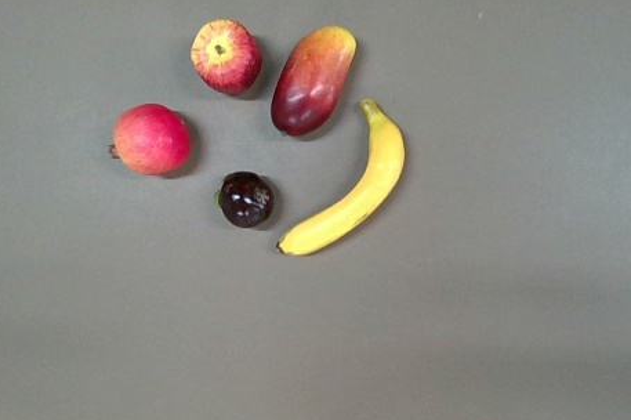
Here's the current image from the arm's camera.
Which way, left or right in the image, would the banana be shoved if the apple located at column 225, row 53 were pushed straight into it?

right

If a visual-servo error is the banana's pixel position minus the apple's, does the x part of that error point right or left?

right

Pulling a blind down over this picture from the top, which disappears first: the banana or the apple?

the apple

